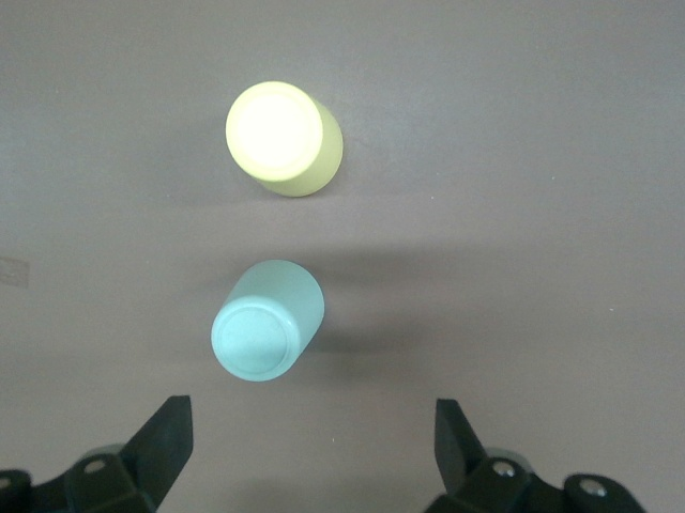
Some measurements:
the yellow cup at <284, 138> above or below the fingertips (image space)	above
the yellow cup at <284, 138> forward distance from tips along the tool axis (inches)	3.4
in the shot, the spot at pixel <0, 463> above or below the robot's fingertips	below
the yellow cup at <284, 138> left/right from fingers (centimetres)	2.3 left
